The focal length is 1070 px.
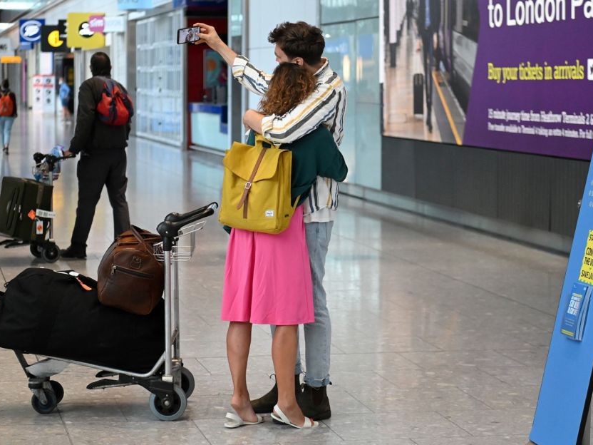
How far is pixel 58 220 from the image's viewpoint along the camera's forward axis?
11.3 m

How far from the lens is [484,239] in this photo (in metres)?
10.3

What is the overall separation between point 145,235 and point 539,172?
5.69 meters

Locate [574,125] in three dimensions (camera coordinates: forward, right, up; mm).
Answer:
(8946, 2301, 805)

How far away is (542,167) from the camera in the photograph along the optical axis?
954 cm

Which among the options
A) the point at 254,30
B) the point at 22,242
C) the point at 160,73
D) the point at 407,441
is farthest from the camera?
the point at 160,73

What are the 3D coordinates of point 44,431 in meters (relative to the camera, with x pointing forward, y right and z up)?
(4.31, -1.02, -0.84)

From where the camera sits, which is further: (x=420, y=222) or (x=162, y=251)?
(x=420, y=222)

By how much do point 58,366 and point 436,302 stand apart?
10.9 ft

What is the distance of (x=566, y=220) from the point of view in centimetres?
915

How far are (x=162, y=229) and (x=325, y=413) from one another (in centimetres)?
105

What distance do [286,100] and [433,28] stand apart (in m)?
7.74

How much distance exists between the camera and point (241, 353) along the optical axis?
14.4 ft

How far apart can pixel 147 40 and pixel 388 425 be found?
2459 centimetres

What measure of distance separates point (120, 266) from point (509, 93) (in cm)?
635

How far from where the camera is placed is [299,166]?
4295mm

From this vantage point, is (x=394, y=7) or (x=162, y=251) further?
(x=394, y=7)

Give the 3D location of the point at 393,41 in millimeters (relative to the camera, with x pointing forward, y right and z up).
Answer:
(12758, 1152, 2142)

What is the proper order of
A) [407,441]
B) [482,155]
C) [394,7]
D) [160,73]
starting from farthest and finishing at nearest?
[160,73], [394,7], [482,155], [407,441]

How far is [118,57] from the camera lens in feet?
107

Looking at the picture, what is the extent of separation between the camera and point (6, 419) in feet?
14.6

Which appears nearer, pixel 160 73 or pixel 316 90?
pixel 316 90

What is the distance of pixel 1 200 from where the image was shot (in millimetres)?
8668
